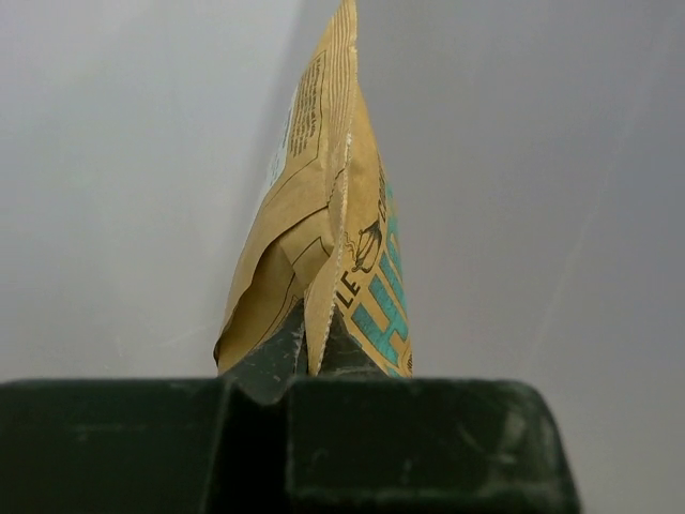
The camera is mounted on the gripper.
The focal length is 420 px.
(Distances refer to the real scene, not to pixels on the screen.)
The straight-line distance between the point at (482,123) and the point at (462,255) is 200 mm.
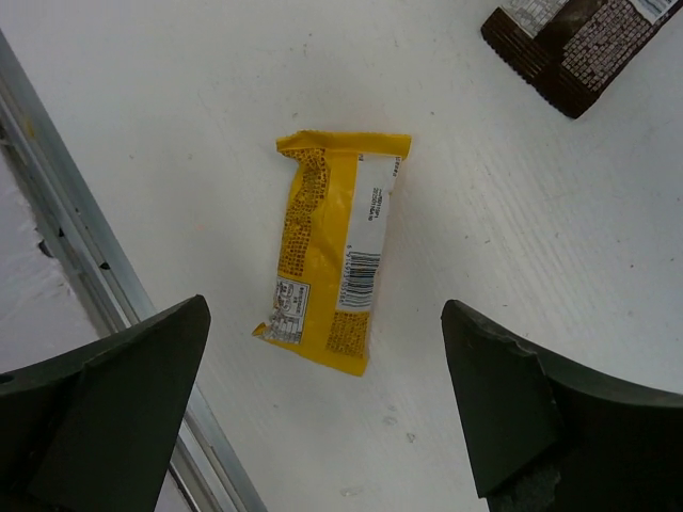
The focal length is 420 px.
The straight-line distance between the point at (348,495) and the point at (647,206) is 225 mm.
